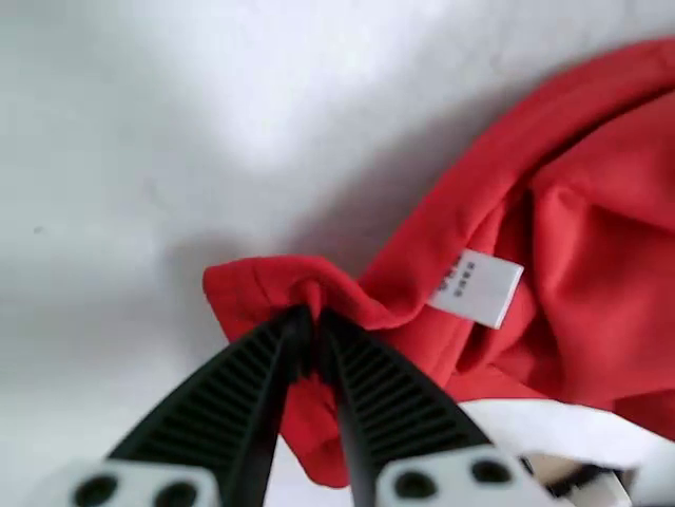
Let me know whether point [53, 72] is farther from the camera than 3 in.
yes
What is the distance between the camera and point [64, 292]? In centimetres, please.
14.3 cm.
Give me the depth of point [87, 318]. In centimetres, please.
I'd estimate 15.0 cm.
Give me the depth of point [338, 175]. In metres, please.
Somewhere near 0.135 m.
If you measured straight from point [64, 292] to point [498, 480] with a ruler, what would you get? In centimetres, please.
They're about 12.6 cm apart.
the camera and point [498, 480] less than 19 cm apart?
yes
